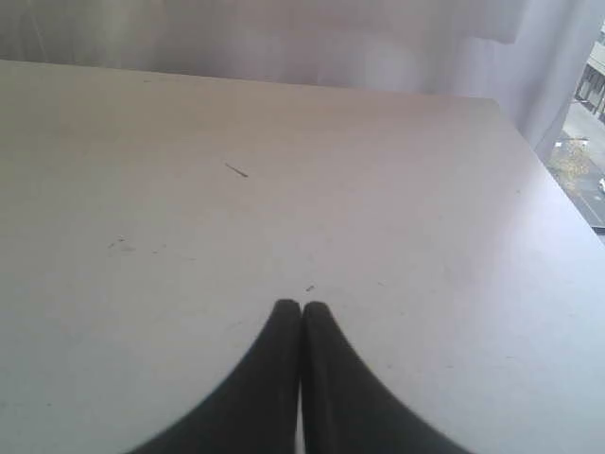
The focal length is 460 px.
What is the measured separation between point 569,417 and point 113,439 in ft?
0.827

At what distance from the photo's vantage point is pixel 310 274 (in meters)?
0.354

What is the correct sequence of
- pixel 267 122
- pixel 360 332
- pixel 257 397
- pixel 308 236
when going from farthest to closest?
1. pixel 267 122
2. pixel 308 236
3. pixel 360 332
4. pixel 257 397

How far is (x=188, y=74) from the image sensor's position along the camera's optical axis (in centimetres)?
70.1

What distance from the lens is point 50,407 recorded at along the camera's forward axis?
261mm

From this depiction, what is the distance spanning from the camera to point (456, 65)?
662mm

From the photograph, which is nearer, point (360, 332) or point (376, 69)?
point (360, 332)

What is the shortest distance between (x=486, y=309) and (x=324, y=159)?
233 mm

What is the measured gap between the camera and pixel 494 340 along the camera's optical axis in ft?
1.019

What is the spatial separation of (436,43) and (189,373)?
549 millimetres

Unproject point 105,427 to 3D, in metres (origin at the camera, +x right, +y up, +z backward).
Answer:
(-0.105, -0.119, -0.253)

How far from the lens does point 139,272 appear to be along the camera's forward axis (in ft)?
1.144

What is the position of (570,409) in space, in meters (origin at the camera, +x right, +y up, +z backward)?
(0.156, -0.118, -0.272)

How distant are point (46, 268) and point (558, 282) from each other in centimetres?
38.6

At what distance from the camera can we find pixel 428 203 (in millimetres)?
438

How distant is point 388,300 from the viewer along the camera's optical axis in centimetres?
33.6

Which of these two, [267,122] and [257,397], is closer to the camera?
[257,397]
